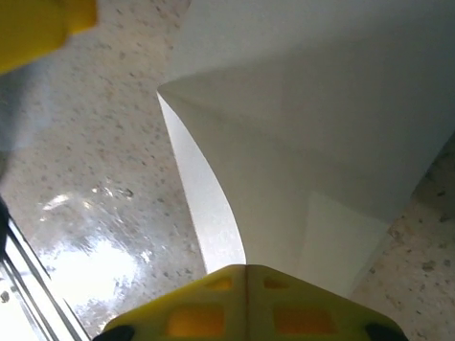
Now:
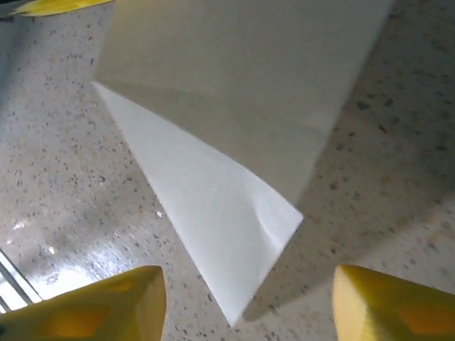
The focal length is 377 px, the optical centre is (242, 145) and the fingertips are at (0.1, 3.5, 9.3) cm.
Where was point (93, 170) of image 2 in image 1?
[120, 180]
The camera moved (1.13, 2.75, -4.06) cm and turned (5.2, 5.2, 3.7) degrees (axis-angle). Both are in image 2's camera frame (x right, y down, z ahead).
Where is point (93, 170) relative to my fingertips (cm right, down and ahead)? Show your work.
Match in image 1: (120, 180)
Lens distortion: small
With the camera's turn undone = (120, 180) rotated by (-5.2, -5.2, -3.7) degrees = (83, 226)
Shift in y = 226 - 170 = 56 px
Pixels from centre = 226 - 145 = 81 px
Depth = (focal length * move down - pixels from centre * move ahead) / shift = (377 * 2.75 - 81 * (-4.06)) / 56 = (1036.75 - (-328.86)) / 56 = 1365.61 / 56 = 24.4 cm
Right of the camera = (x - centre x) * depth / focal length = (93 - 242) * 24.4 / 377 = -9.6 cm
Down from the camera = (y - centre y) * depth / focal length = (170 - 145) * 24.4 / 377 = 1.6 cm
Offset = (right, down, depth) - fingertips = (-9.6, 1.6, 24.4) - (0.1, 3.5, 9.3) = (-9.7, -1.9, 15.1) cm
Between the fingers? no
